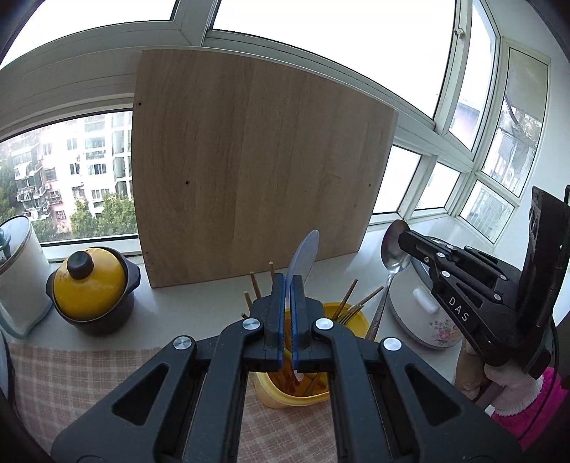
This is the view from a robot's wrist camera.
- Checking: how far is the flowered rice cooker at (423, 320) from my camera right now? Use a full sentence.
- From the viewpoint of this photo, the flowered rice cooker at (423, 320) is 13.4 inches away.
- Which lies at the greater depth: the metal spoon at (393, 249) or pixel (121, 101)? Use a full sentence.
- Given the metal spoon at (393, 249) and pixel (121, 101), the farther one from the lens is pixel (121, 101).
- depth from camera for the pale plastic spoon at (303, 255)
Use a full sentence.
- The distance between the camera and the pale plastic spoon at (303, 255) comes out to 6.0 inches.
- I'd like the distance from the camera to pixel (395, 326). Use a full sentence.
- The range from the camera to pixel (395, 326) is 16.1 inches.
